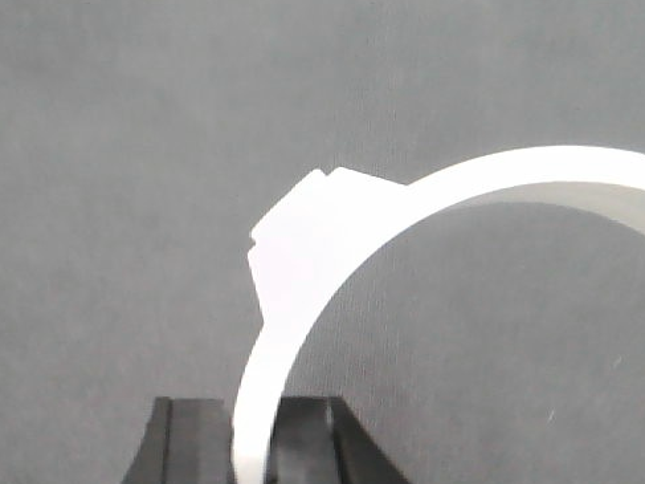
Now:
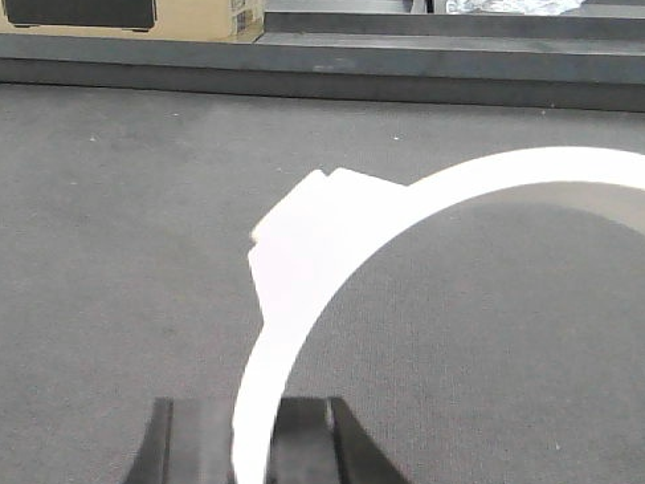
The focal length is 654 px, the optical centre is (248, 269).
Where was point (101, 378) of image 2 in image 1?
[72, 283]
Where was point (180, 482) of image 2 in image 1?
moved
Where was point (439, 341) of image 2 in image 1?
[474, 221]
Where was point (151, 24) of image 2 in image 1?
out of view
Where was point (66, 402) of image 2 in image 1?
[33, 315]
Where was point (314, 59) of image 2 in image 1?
out of view
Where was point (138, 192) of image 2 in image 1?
[105, 29]
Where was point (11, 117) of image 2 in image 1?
out of view
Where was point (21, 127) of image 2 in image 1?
out of view
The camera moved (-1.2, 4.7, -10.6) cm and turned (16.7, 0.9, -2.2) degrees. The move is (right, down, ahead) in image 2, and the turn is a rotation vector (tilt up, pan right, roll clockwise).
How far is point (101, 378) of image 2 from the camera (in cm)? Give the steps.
Same point in image 1: (72, 283)
Lens distortion: small
Without the rotation = (72, 283) rotated by (-16.7, -0.9, 2.2) degrees = (48, 473)
Parallax in y = 473 - 378 = 95 px
Pixels from centre = 473 - 269 = 204 px
Depth = (focal length · move down - pixels from centre · move ahead) / parallax = (654 · 4.7 - 204 · (-10.6)) / 95 = (3073.8 - (-2162.4)) / 95 = 5236.2 / 95 = 55.1 cm
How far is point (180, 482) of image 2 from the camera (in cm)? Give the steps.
Same point in image 1: it moved, so can't triangulate
Estimated depth ≈ 9.1 cm
